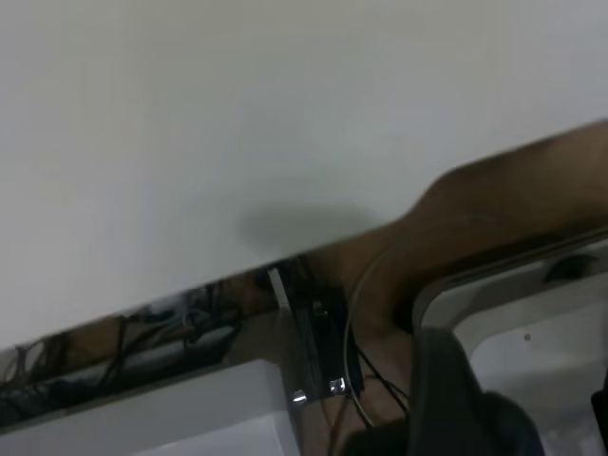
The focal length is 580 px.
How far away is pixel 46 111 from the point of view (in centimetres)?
45.8

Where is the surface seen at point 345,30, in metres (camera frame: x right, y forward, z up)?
(0.026, 0.445, 0.155)

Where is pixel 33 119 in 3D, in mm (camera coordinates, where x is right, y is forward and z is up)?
(-216, 459, 91)

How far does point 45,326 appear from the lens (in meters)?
0.474

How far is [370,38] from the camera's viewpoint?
44.5cm

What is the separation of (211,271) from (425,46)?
0.241 meters

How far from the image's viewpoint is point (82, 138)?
0.459 meters

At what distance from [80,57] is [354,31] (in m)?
0.212

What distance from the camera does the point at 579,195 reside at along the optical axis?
4.097 feet

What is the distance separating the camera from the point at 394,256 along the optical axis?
4.196 ft

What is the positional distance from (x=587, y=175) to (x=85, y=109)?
109.0cm

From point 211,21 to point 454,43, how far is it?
18.5 cm

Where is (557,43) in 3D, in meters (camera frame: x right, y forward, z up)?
(0.185, 0.440, 0.144)

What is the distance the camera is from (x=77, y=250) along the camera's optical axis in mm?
467

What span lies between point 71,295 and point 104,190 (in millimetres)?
90

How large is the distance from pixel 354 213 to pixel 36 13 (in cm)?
29.0

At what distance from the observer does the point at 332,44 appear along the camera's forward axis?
0.446 m

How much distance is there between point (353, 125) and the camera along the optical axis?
1.481 feet
